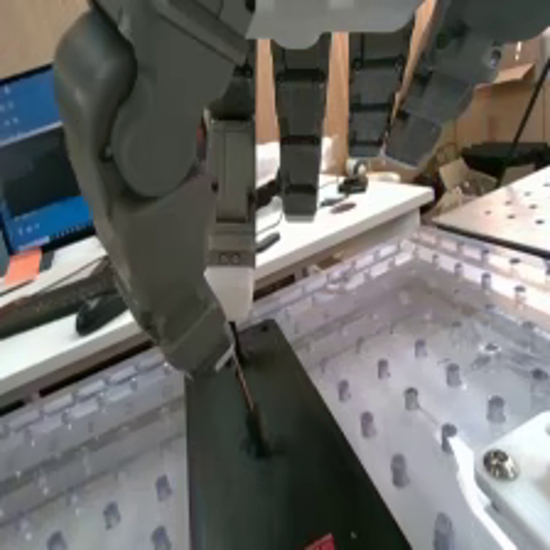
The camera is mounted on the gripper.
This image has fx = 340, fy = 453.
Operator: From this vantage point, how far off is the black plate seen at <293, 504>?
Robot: Depth: 128 millimetres.
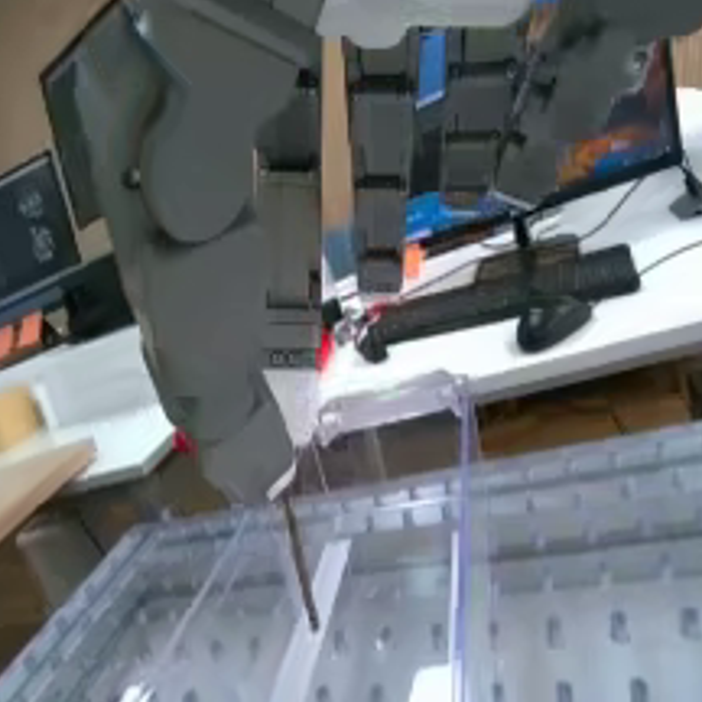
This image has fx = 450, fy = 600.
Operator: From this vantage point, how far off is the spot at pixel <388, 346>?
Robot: Depth: 787 millimetres.
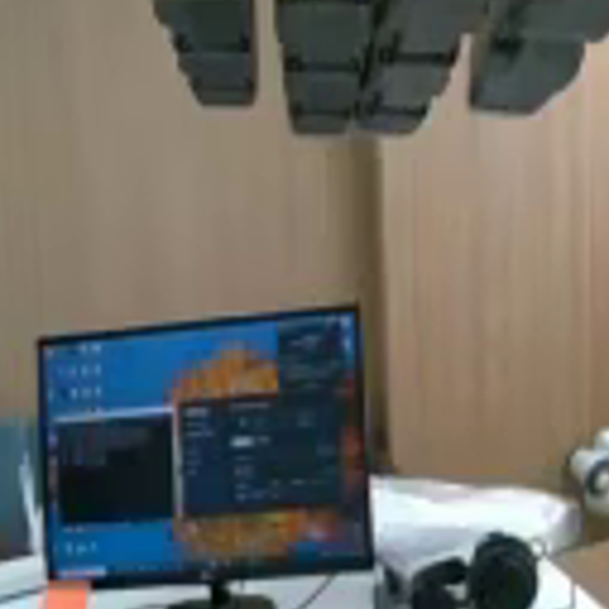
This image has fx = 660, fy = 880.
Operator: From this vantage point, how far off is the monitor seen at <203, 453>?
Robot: Depth: 1065 millimetres.
